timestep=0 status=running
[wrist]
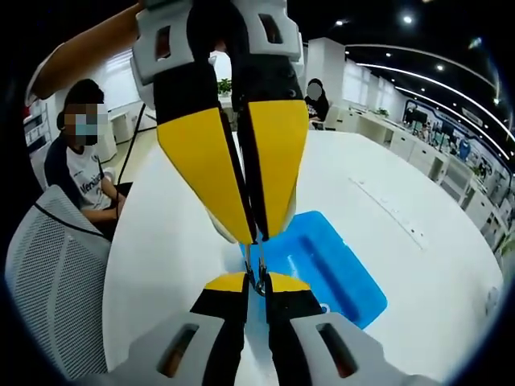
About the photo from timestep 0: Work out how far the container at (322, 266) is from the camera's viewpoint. approximately 21.2 cm
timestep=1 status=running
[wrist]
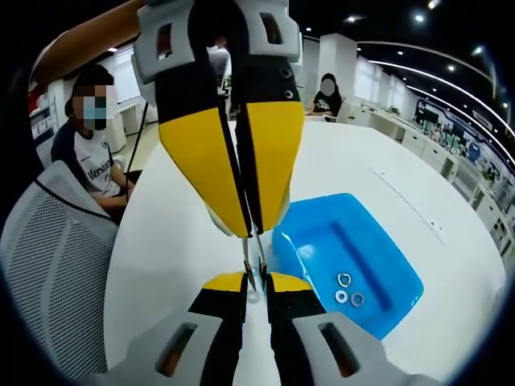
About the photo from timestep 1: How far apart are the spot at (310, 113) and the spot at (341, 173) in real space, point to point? approximately 200.8 cm
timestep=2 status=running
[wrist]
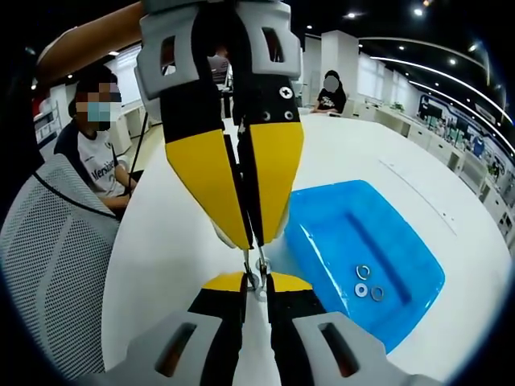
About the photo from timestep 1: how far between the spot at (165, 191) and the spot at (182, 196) approximately 3.8 cm
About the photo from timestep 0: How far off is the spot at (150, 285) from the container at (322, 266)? approximately 23.8 cm
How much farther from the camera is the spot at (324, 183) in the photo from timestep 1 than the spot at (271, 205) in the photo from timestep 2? 25.5 cm
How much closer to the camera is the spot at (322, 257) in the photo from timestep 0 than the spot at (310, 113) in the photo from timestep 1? 177.6 cm
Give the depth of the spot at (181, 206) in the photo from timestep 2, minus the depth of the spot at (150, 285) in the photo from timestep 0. 5.7 cm
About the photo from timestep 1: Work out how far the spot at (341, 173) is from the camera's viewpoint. approximately 35.4 cm
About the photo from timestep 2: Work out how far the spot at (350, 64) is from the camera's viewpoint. approximately 272.3 cm
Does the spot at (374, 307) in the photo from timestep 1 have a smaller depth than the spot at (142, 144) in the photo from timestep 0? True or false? true
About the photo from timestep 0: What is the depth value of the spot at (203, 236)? approximately 25.0 cm
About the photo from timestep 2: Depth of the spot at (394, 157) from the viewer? approximately 39.7 cm
